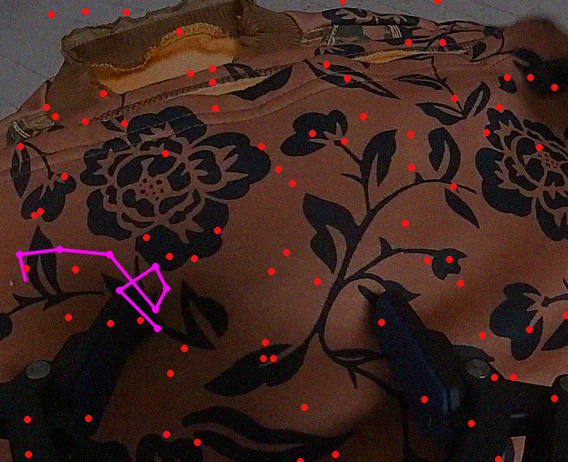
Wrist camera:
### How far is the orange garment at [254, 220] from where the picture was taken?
Approximately 12.6 cm

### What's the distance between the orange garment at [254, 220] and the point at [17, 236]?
Approximately 10.2 cm

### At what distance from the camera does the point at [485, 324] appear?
Approximately 10.3 cm

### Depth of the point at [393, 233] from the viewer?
Approximately 12.1 cm

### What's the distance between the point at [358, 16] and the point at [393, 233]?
Approximately 15.7 cm

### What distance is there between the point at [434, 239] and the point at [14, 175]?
Approximately 18.3 cm

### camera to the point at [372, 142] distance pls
Approximately 13.8 cm

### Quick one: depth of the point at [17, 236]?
Approximately 12.3 cm

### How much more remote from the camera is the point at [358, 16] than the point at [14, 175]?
Approximately 6.3 cm

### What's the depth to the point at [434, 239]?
Approximately 11.9 cm

